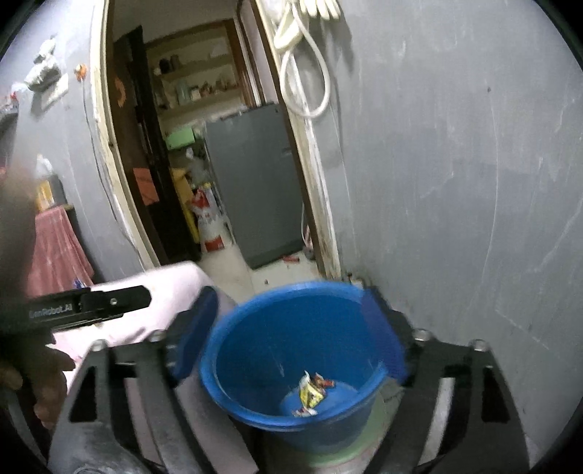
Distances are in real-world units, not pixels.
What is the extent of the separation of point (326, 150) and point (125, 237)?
82.1 cm

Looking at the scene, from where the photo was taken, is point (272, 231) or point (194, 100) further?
point (194, 100)

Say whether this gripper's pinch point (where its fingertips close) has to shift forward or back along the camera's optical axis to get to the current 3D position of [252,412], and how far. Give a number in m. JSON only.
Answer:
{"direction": "forward", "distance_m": 0.047}

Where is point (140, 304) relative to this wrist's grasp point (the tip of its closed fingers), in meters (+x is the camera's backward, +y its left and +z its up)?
(-0.009, 0.113, -0.019)

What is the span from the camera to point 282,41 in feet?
1.69

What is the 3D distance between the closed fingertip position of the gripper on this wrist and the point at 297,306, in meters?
0.28

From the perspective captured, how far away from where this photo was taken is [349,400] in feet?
0.55

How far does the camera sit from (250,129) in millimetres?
1032

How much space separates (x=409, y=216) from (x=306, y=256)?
76.3 centimetres

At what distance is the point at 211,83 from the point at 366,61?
174.4 centimetres

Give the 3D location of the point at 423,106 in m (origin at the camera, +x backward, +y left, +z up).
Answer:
(-0.366, -0.296, 0.273)

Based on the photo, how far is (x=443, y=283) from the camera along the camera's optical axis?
0.48 meters

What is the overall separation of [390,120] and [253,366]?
2.115 feet

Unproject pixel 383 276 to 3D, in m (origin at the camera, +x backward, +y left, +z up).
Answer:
(-0.787, -0.367, -0.172)

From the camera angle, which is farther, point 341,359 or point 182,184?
point 182,184

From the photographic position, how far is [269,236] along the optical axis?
48.69 inches

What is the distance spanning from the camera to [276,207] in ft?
3.93

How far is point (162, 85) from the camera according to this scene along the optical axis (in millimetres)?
1477

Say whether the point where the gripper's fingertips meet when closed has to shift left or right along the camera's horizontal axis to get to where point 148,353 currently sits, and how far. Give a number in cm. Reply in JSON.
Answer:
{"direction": "left", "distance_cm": 5.4}

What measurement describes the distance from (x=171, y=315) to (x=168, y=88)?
2111 mm

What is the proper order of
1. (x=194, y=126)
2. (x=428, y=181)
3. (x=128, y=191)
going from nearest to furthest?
(x=428, y=181)
(x=128, y=191)
(x=194, y=126)

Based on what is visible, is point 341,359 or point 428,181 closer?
point 341,359

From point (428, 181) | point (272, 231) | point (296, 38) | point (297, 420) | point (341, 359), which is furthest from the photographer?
point (272, 231)

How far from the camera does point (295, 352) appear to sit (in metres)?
0.42

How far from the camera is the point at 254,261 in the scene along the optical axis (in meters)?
1.27

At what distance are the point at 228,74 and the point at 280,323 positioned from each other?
2.13 metres

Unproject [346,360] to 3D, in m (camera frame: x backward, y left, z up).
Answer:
(-0.385, -0.119, -0.257)
